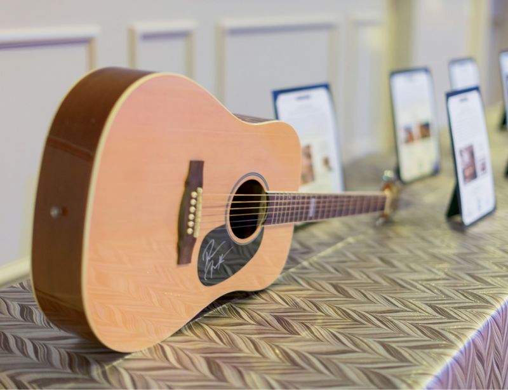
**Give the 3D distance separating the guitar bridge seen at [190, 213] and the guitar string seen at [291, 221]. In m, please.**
0.37 meters

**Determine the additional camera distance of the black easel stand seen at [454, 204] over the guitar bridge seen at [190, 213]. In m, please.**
0.76 meters

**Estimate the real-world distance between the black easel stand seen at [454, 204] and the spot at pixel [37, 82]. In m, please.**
1.18 meters

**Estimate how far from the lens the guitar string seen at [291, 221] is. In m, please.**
2.09 meters

